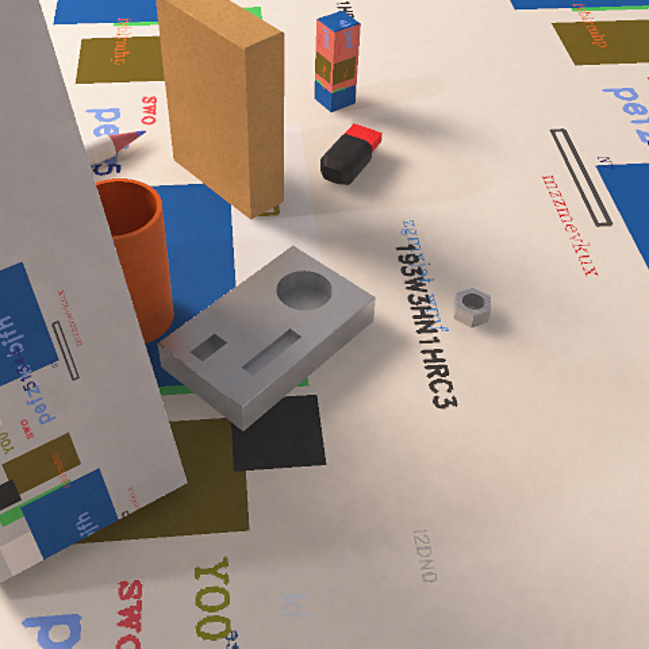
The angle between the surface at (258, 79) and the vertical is 0 deg.
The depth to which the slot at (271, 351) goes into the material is 4 mm.
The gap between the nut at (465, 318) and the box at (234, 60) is 133 mm.
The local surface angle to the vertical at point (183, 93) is 0 deg.
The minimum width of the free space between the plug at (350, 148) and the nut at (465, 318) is 119 mm.
